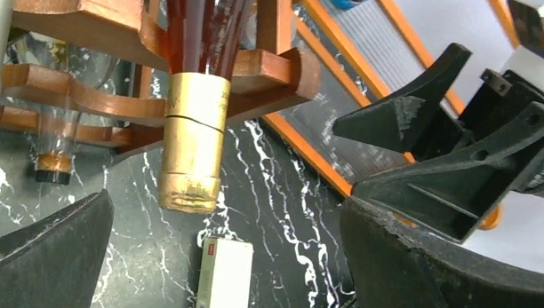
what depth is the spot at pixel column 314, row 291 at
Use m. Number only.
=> 0.588
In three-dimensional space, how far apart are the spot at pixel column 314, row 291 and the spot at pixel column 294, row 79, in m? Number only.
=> 0.449
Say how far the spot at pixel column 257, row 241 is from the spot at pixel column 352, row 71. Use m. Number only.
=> 0.359
